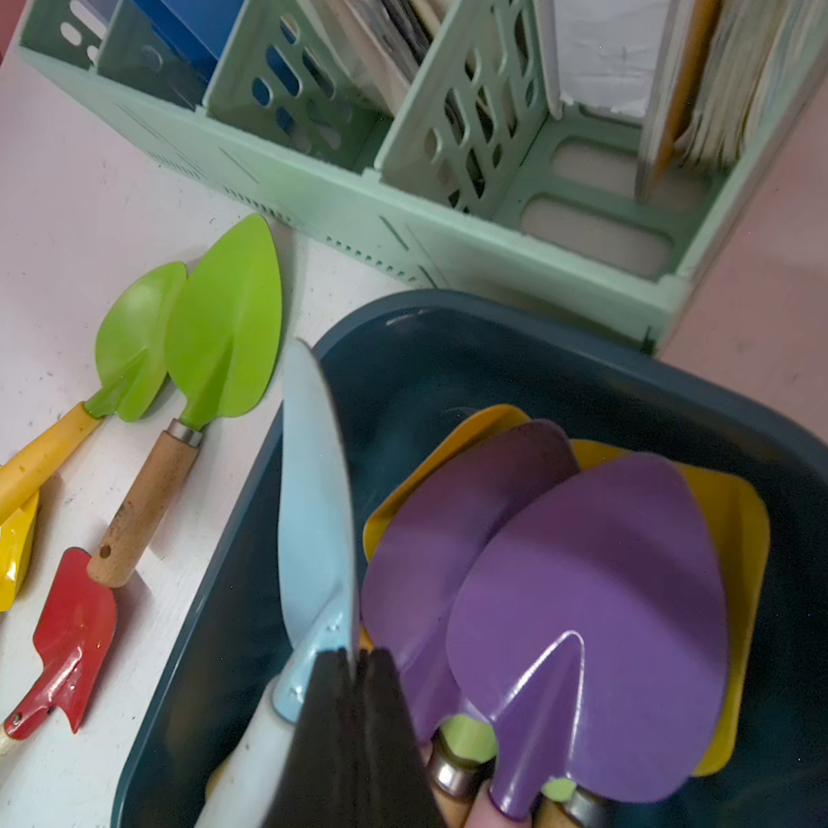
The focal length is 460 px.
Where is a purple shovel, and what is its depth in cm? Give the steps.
Location: (586, 639)
Endpoints: (458, 686), (724, 602)
Size in pixels = √((724 − 458)² + (686 − 602)²) = 279 px
Actual size ≈ 8.2 cm
Depth = focal length × actual size ÷ size in pixels = 460 × 8.2 ÷ 279 = 13.5 cm
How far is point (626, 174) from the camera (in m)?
0.18
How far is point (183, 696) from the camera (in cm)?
18.1
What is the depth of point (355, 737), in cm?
7.0
